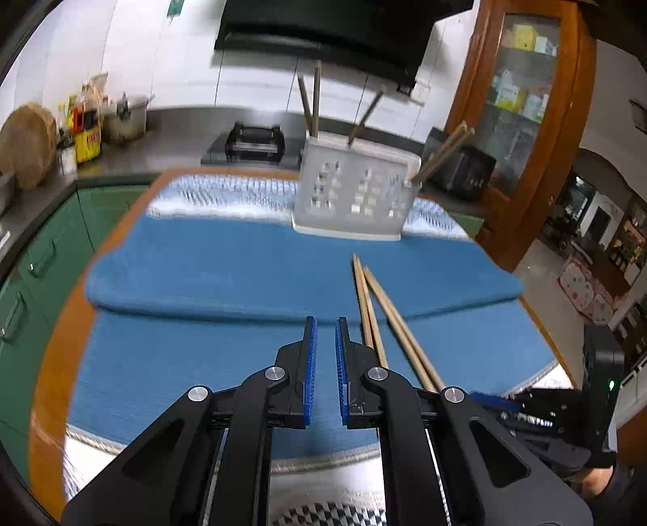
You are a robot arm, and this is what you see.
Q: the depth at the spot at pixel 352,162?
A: Roughly 0.321 m from the viewpoint.
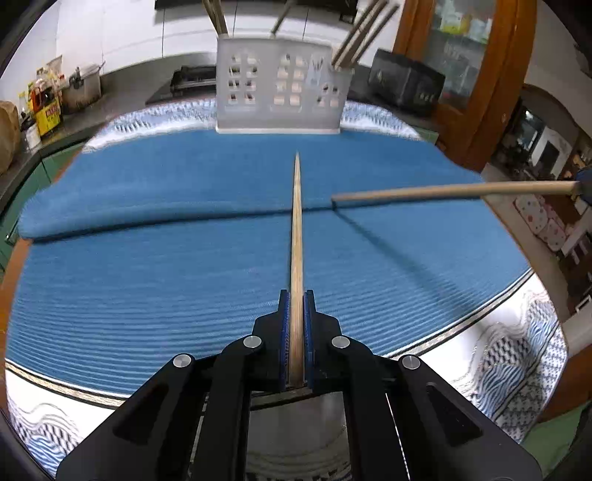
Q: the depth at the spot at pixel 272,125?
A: Roughly 0.296 m from the viewpoint.
